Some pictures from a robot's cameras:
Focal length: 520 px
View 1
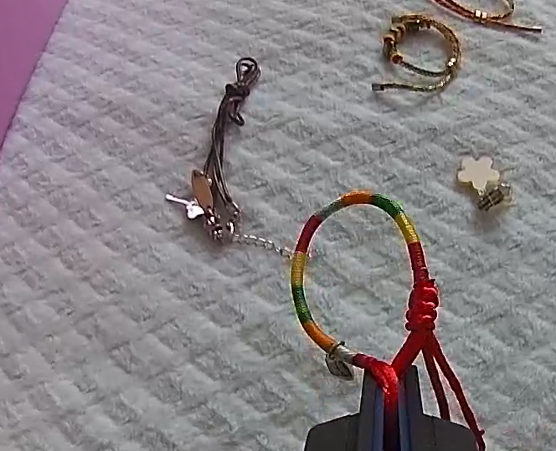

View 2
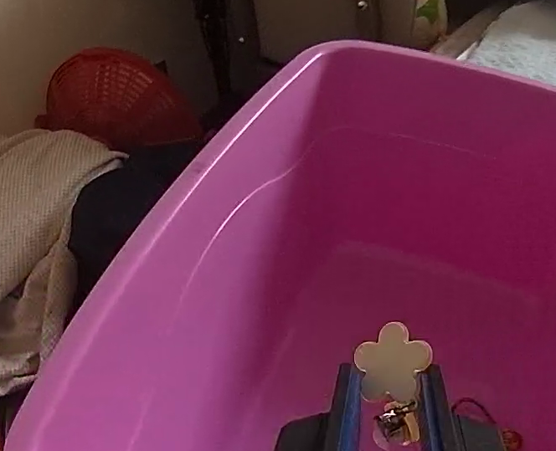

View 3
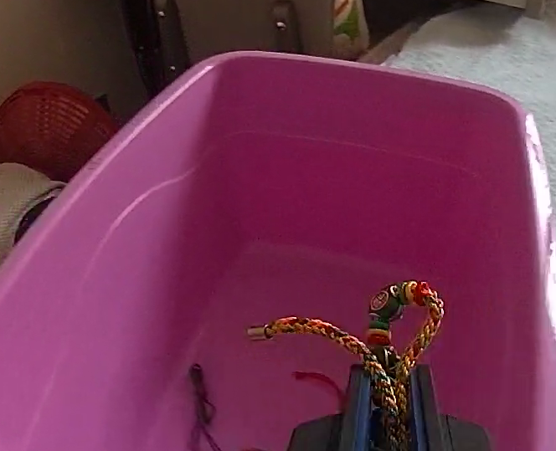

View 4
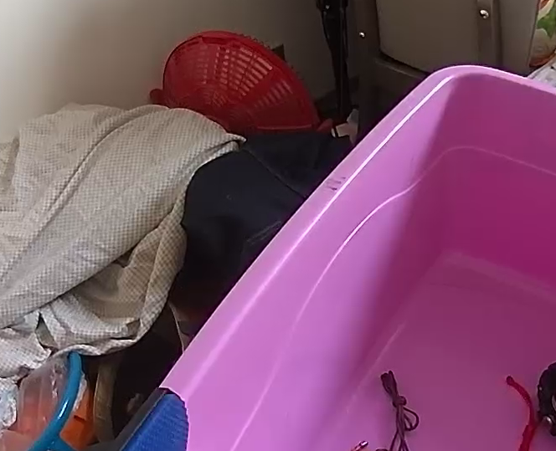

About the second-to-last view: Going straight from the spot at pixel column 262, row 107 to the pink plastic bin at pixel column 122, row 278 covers 18 cm.
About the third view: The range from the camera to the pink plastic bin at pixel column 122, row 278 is 32 cm.
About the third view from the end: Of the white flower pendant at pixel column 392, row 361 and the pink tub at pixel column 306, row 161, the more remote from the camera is the pink tub.
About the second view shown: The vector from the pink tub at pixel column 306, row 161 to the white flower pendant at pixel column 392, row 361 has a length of 26 cm.
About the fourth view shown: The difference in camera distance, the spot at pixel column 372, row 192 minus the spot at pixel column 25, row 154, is -52 cm.
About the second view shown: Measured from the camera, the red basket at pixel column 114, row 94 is 92 cm away.
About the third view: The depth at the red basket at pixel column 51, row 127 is 93 cm.
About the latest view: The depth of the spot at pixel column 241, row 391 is 24 cm.
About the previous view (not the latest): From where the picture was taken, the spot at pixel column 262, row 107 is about 41 cm away.
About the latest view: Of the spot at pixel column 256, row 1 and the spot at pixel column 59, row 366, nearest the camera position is the spot at pixel column 59, row 366.
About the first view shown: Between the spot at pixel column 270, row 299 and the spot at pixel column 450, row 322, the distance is 7 cm.
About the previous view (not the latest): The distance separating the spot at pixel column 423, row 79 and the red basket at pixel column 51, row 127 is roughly 81 cm.
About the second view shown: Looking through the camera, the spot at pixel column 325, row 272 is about 44 cm away.
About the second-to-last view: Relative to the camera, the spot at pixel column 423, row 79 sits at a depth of 36 cm.
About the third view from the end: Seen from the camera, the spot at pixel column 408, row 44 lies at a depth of 80 cm.
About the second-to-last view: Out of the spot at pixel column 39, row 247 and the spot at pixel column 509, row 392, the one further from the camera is the spot at pixel column 39, row 247.
